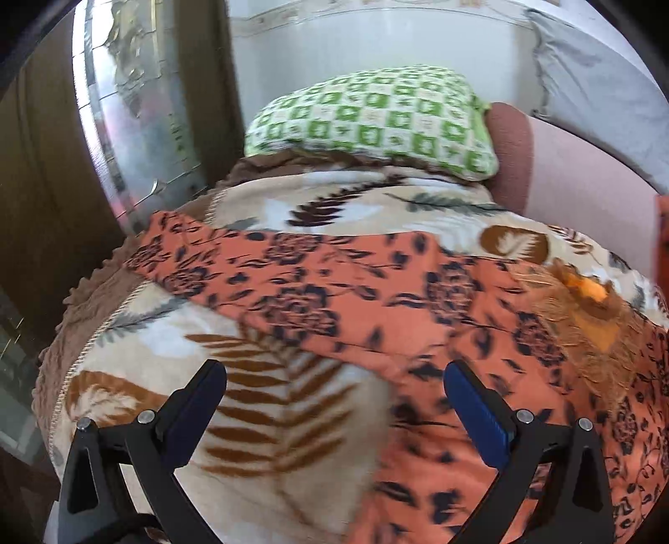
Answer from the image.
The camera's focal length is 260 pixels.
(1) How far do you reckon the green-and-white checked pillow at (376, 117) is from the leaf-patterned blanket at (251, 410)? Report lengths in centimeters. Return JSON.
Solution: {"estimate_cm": 46.5}
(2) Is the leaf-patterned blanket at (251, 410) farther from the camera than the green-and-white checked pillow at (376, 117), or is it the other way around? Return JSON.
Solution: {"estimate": "green-and-white checked pillow"}
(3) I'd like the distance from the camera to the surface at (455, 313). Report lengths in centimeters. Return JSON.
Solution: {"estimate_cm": 20.8}
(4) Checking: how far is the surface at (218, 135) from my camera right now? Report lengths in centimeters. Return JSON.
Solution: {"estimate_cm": 72.5}
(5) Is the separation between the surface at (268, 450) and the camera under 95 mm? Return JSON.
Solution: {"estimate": false}
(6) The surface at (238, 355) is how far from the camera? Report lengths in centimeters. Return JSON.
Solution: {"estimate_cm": 20.7}
